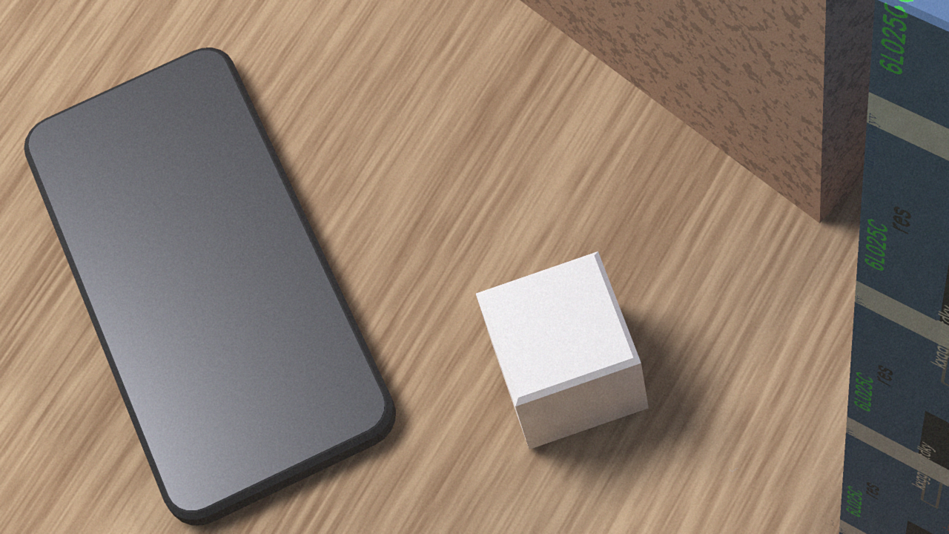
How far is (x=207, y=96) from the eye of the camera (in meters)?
0.612

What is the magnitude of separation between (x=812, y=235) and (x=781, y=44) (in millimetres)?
82

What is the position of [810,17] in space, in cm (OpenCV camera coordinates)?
(8.0, -5.9, 48.5)

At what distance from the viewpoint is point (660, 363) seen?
0.563 metres

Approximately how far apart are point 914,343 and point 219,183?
28.5 cm

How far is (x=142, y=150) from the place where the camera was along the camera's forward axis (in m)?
0.606

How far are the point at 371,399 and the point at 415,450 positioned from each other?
0.018m

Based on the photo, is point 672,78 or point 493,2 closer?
point 672,78

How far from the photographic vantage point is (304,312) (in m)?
0.576

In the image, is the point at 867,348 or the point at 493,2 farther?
the point at 493,2

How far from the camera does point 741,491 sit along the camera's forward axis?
544 millimetres

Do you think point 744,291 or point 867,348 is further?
point 744,291

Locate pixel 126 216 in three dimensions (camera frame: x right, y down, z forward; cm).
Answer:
(-10.1, -1.5, 59.7)

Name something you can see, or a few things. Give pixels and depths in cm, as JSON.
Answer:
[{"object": "block", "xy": [564, 350], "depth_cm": 53.1}]

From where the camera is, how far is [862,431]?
0.410 m

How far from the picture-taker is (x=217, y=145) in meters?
0.604

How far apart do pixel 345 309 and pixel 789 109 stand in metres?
0.136

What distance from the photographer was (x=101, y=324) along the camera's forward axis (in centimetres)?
58.3
